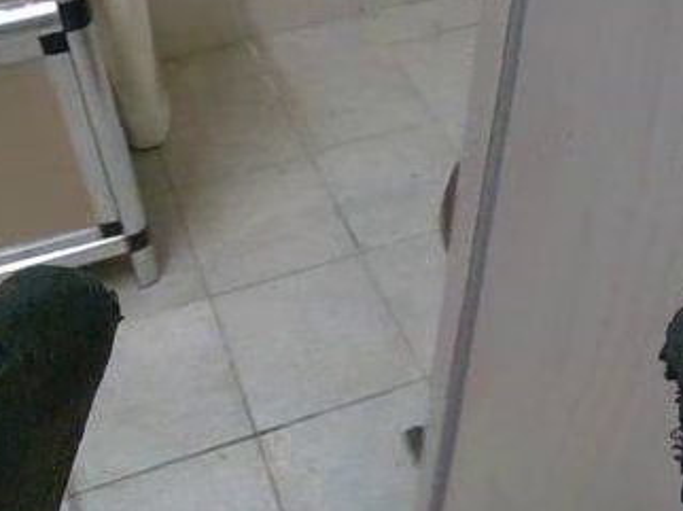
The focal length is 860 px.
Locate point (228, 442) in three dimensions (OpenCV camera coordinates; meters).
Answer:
(-0.115, 0.187, 0.872)

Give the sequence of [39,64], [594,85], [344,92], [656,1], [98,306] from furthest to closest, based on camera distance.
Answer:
[344,92] → [39,64] → [594,85] → [656,1] → [98,306]

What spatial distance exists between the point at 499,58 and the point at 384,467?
23.75 inches

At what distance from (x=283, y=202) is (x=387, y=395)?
0.971ft

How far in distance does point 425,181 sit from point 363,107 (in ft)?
0.532

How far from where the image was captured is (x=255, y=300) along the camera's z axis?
977 mm

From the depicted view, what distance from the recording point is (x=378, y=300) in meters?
0.971

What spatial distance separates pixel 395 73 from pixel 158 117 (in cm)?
34.3

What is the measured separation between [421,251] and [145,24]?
16.49 inches

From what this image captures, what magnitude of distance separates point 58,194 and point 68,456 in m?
0.821

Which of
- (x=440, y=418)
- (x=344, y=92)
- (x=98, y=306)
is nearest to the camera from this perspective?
(x=98, y=306)

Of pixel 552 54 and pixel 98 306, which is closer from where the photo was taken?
pixel 98 306

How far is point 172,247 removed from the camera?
3.375ft

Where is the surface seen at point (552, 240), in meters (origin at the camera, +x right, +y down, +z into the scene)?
(0.079, -0.006, 0.325)

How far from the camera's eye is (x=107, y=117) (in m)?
0.818

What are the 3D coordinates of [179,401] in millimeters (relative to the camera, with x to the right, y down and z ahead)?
(-170, 152, 902)

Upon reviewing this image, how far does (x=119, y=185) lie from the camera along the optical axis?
88.2cm

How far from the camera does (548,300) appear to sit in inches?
13.56

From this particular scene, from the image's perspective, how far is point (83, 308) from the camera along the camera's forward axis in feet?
0.312

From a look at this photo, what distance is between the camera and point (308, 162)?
110.8 cm

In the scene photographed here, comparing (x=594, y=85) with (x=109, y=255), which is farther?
(x=109, y=255)

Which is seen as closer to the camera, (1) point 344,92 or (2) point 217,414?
(2) point 217,414

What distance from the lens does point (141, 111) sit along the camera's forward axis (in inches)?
42.06
